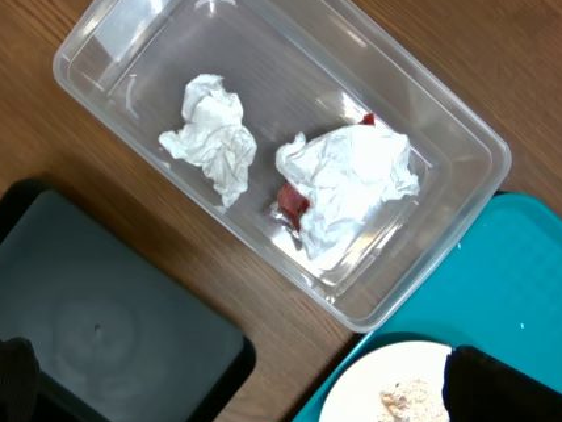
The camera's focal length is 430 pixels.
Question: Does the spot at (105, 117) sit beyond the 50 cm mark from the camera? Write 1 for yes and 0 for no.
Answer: 0

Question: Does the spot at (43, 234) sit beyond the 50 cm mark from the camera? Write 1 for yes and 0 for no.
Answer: 0

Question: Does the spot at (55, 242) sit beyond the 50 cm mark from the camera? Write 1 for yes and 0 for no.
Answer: 0

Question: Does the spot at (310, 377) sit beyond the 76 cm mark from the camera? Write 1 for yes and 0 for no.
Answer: 0

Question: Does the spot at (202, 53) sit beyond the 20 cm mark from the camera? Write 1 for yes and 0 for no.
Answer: 1

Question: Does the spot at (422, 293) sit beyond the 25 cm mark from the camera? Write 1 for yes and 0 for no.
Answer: 1

